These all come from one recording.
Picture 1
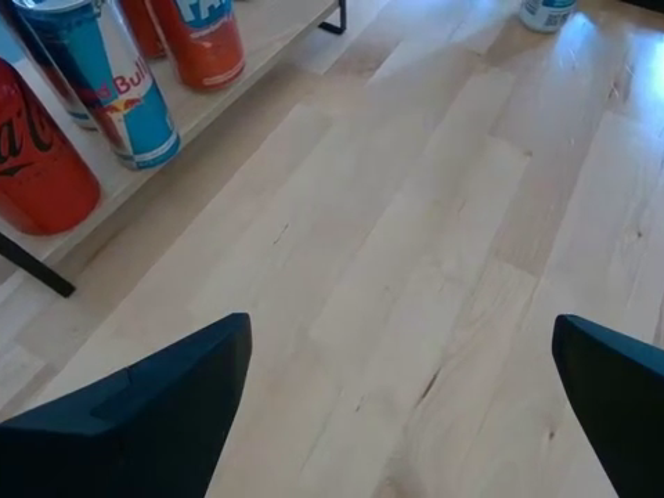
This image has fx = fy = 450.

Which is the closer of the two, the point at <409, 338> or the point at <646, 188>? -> point at <409, 338>
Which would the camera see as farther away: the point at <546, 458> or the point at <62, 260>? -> point at <62, 260>
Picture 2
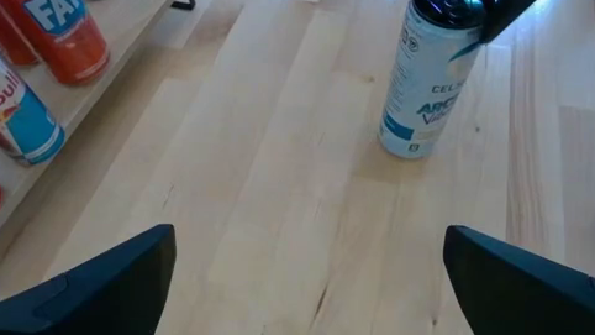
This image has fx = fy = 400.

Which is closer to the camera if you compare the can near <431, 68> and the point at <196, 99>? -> can near <431, 68>
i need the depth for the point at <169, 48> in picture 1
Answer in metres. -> 0.378
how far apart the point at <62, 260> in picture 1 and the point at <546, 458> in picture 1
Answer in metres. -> 0.400
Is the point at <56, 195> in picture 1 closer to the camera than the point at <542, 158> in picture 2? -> Yes.
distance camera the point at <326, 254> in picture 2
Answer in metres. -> 0.345
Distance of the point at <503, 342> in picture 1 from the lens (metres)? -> 0.330
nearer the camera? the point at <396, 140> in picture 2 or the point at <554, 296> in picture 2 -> point at <554, 296> in picture 2
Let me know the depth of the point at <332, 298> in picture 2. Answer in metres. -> 0.325
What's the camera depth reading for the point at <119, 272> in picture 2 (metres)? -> 0.074
